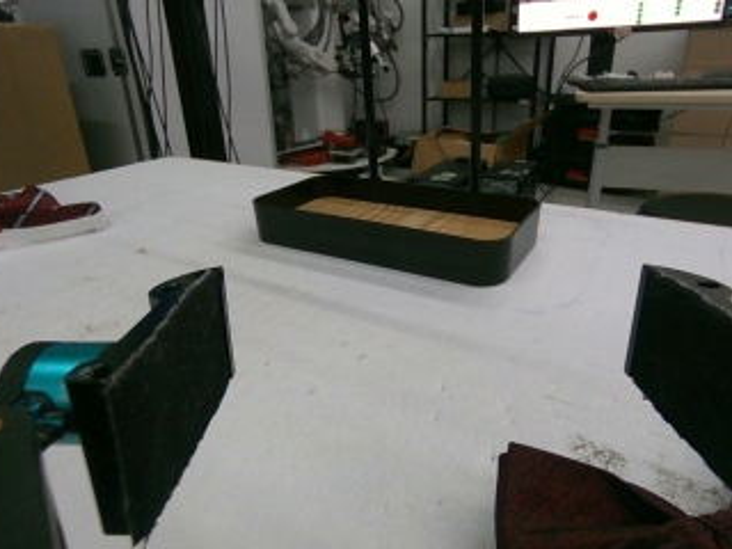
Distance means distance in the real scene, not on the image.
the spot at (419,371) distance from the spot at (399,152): 300.4 cm.
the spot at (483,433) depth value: 18.5 cm.
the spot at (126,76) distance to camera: 197.7 cm.
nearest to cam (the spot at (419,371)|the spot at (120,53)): The spot at (419,371).
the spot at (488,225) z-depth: 36.3 cm.
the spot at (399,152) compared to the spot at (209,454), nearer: The spot at (209,454).
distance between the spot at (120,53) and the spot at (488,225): 206.1 cm.
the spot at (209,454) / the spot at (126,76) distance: 217.4 cm.
